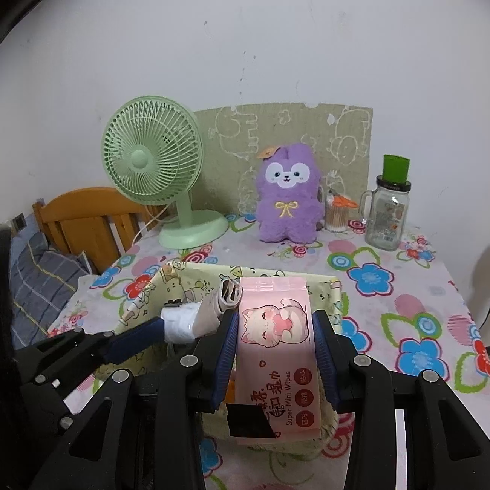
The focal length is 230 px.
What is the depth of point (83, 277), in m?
0.572
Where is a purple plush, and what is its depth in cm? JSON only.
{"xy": [290, 210], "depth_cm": 44.5}
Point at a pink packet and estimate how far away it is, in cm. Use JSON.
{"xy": [275, 371], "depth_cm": 10.2}
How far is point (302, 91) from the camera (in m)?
0.421
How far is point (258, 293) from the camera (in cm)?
13.0
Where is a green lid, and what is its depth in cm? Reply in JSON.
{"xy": [394, 166], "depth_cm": 35.9}
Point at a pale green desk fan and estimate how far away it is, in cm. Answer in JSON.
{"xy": [152, 140], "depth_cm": 31.6}
